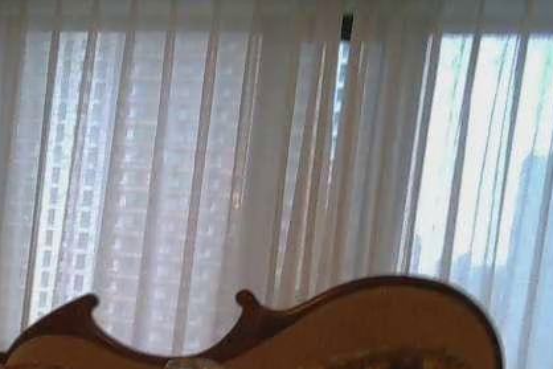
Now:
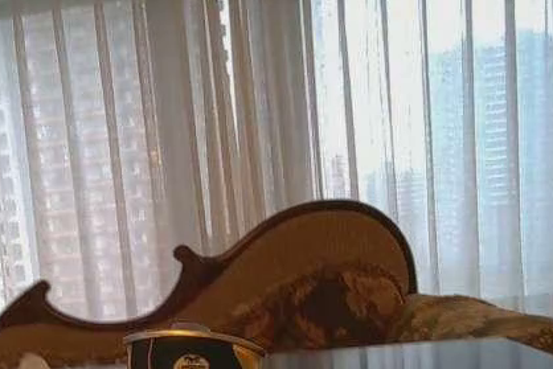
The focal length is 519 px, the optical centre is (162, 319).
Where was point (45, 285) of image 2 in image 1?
[94, 299]
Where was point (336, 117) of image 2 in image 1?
[440, 192]
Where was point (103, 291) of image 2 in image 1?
[154, 319]
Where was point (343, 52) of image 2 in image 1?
[462, 126]
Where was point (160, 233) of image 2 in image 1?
[225, 274]
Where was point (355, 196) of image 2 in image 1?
[445, 279]
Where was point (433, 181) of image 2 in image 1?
[536, 283]
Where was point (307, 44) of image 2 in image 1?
[424, 111]
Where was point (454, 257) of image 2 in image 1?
out of view
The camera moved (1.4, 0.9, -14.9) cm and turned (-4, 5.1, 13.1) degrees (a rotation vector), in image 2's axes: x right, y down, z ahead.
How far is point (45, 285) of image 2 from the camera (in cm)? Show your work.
Same point in image 1: (94, 299)
Lens distortion: small
With the camera's turn undone = (94, 299) rotated by (4, -5.1, -13.1) degrees = (39, 284)
Disparity in x = 39 - 45 = -6 px, too small to triangulate
Depth ≈ 199.0 cm
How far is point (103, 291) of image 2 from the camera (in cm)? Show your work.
Same point in image 1: (154, 319)
Lens distortion: small
With the camera's turn undone = (154, 319) rotated by (4, -5.1, -13.1) degrees = (104, 290)
Disparity in x = 104 - 103 = 1 px, too small to triangulate
Depth ≈ 254.3 cm
